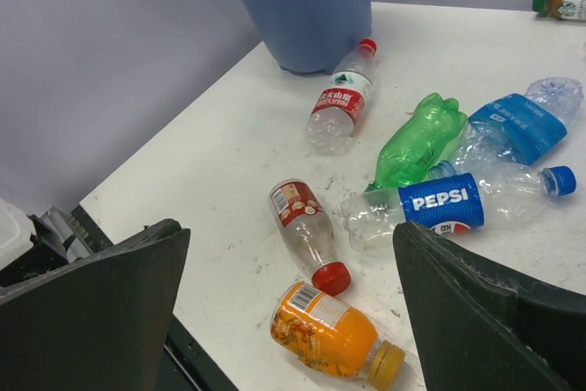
Q1. Which way, right or left in the camera's view, would the green bottle at (411,152) move if kicked on the side turned toward the small orange bottle at (321,329)?
A1. right

Q2. Left or right: which direction should I push the green bottle at (411,152) to close its gap with the photo's centre line?
A2. left

Q3. Scrolling through this picture from its upper end, which of the small orange bottle at (321,329) or the green bottle at (411,152) do you come across first?
A3. the green bottle

